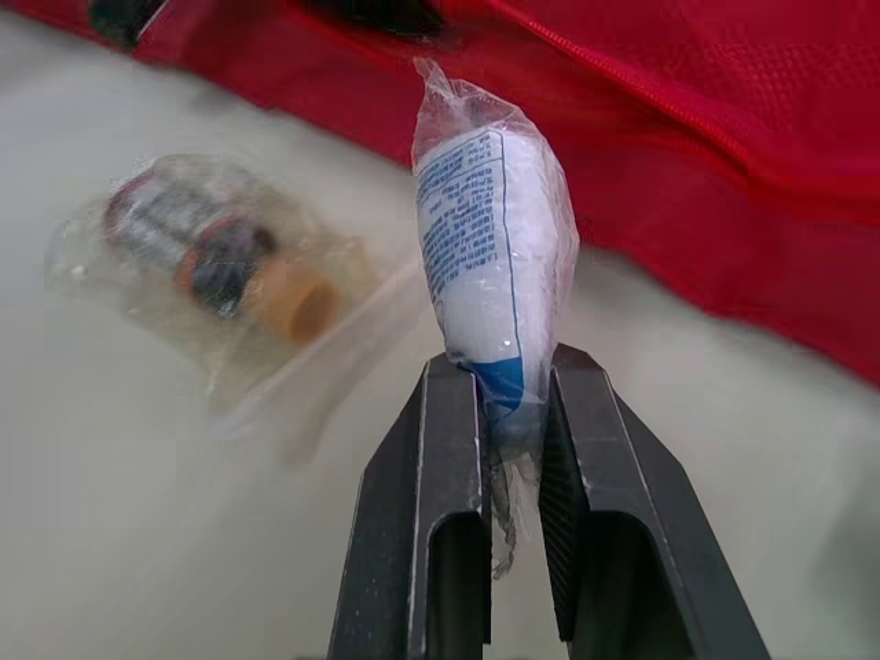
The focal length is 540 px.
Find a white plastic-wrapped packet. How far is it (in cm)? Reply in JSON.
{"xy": [212, 257], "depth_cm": 13.7}
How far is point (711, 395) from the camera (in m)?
0.129
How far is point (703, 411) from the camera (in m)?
0.127
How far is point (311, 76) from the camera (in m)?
0.187
